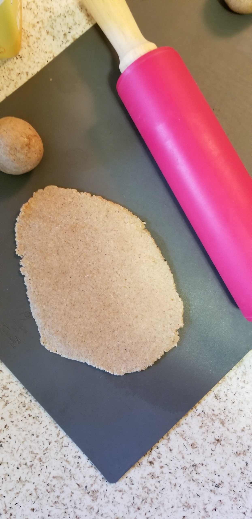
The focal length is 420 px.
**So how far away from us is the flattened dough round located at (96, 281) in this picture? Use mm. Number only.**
344

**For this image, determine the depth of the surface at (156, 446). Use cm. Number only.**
35.2

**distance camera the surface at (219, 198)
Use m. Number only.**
0.315

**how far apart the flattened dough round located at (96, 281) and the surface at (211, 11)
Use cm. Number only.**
25.2

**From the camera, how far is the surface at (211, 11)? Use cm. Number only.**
36.1

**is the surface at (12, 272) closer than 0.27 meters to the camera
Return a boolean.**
False

